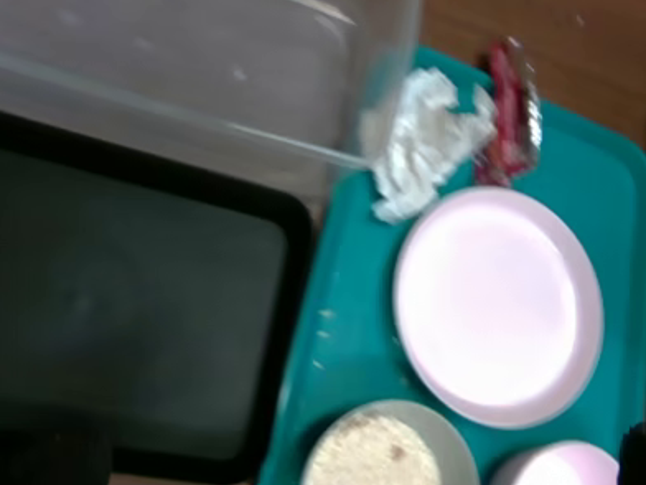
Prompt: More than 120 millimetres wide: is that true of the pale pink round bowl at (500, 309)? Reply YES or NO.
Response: YES

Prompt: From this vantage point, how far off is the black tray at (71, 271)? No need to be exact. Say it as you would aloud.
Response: three hundred thirty-seven millimetres

